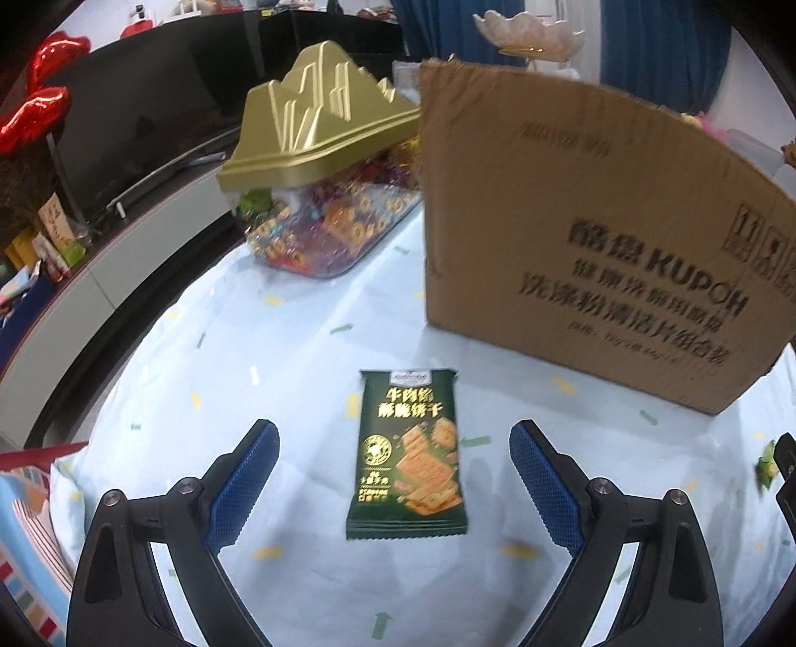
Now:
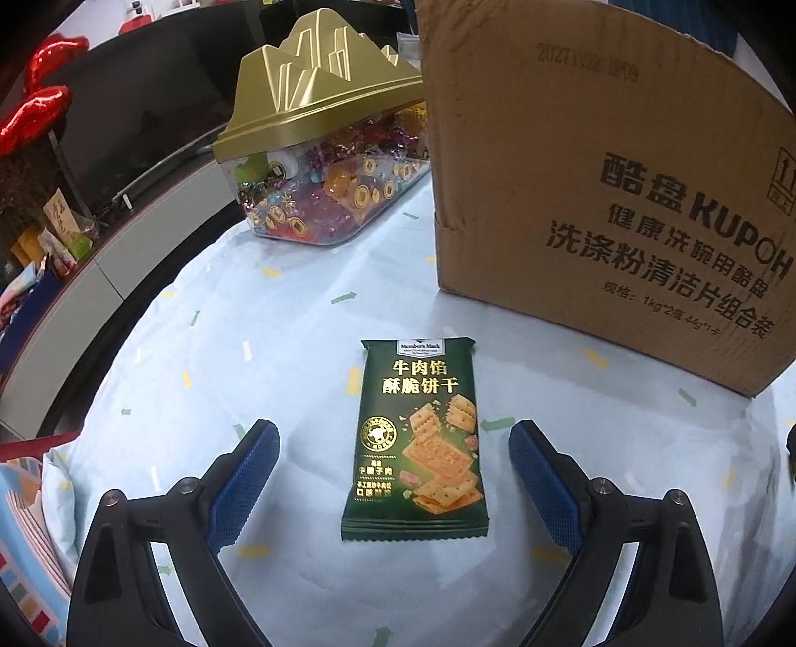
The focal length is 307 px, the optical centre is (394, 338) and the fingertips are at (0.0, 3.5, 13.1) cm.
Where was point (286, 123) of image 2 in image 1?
[291, 165]
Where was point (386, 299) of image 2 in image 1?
[380, 331]
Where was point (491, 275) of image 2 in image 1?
[472, 314]
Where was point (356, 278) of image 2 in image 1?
[353, 311]
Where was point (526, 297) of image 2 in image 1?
[502, 333]
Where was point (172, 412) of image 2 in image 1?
[183, 429]
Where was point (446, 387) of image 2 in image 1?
[432, 411]
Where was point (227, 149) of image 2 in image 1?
[232, 181]
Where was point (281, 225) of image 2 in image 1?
[282, 255]
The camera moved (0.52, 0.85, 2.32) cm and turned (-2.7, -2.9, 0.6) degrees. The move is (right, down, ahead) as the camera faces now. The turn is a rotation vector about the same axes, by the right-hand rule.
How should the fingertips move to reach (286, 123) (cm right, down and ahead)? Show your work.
Same point in image 1: (291, 165)
Lens distortion: too large to triangulate
Depth by eye ≈ 13.7 cm
Right of the camera ≈ -6.2 cm
Down from the camera ≈ -12.4 cm
From the fingertips = (right, down, depth) − fingertips = (-6.2, -12.4, 13.7) − (0.0, 3.5, 13.1) = (-6.2, -15.9, 0.6) cm
Between the fingers? no
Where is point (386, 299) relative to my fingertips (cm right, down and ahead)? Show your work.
Same point in image 1: (380, 331)
Lens distortion: small
Corrected for the turn = (380, 331) rotated by (2.7, 2.9, -0.6) degrees = (395, 317)
Shift in y = 317 − 299 = 18 px
Pixels from centre = 317 − 338 = -21 px
Depth = (focal length × move down − pixels from centre × move ahead) ÷ shift = (307 × 0.85 − (-21) × 2.32) ÷ 18 = (260.95 − (-48.72)) ÷ 18 = 309.67 ÷ 18 = 17.2 cm
Right of the camera = (x − centre x) × depth ÷ focal length = (386 − 394) × 17.2 ÷ 307 = -0.4 cm
Down from the camera = (y − centre y) × depth ÷ focal length = (299 − 338) × 17.2 ÷ 307 = -2.2 cm
From the fingertips = (right, down, depth) − fingertips = (-0.4, -2.2, 17.2) − (0.0, 3.5, 13.1) = (-0.4, -5.7, 4.1) cm
Between the fingers? no
